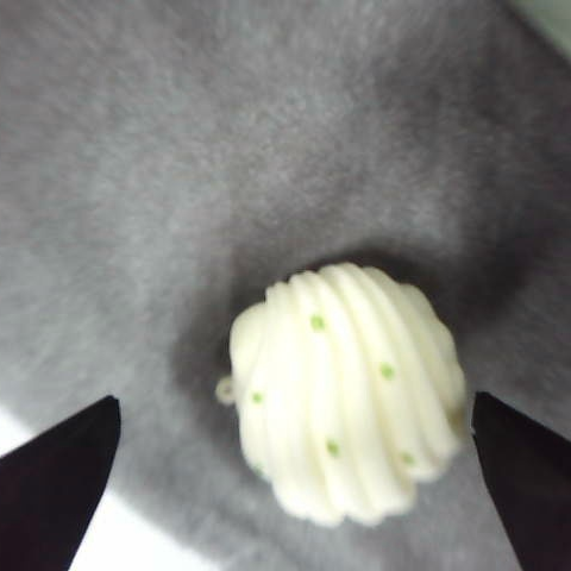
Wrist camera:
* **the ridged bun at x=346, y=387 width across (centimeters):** 5.0
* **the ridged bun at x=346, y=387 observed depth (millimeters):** 105
